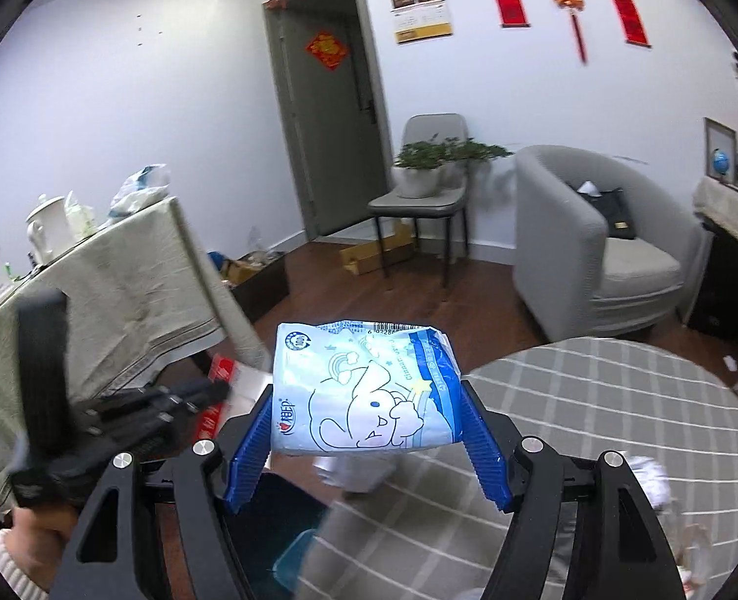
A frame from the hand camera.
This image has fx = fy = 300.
Q1. How far is the surface at (191, 377) from me, looking through this camera, in inches?
A1. Approximately 44.0 in

Q2. How far is the surface at (324, 331) from me, looking through this camera, in inches?
A2. Approximately 4.9 in

Q3. How far is the surface at (552, 141) from me, looking through this camera, in inches?
A3. Approximately 42.9 in

Q4. How far is the surface at (387, 142) from me, looking through this camera, in inches?
A4. Approximately 62.8 in

Q5. How far is the surface at (306, 155) from me, looking through this camera, in inches?
A5. Approximately 83.8 in

Q6. How far is the surface at (452, 481) from me, looking through this camera, in inches?
A6. Approximately 7.3 in

Q7. Depth reading at the surface at (401, 78), in inches?
A7. Approximately 52.0 in

Q8. Please compute the straight-line distance between the surface at (324, 331) and the surface at (552, 141). Answer in inches.
A8. Approximately 59.6 in

